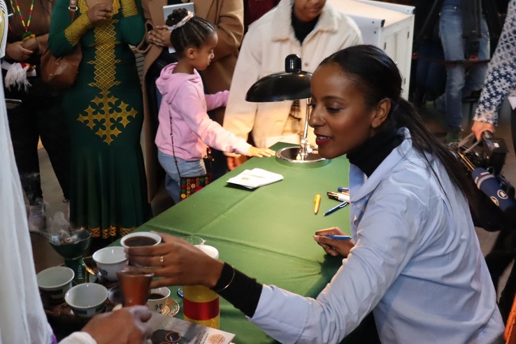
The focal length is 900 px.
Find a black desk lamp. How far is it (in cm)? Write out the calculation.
Pixel: (287, 92)
Edge pixels: (286, 57), (303, 163)
Size in the image = sqrt((303 - 286)^2 + (163 - 57)^2) = 107 px
Actual size ≈ 43.0 cm
Depth = focal length * actual size / size in the image = 900 * 43.0 / 107 = 361.7 cm
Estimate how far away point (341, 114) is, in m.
2.929
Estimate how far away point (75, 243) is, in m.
2.804
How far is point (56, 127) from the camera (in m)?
4.859
